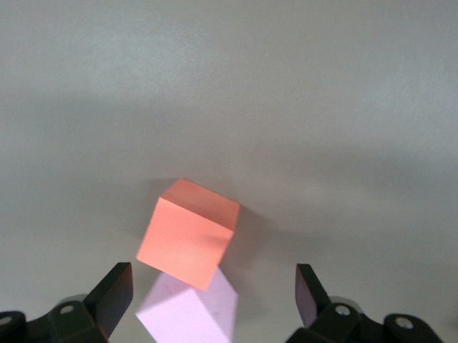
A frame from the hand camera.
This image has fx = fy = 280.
From the image, the width of the orange block is estimated at 6.1 cm.
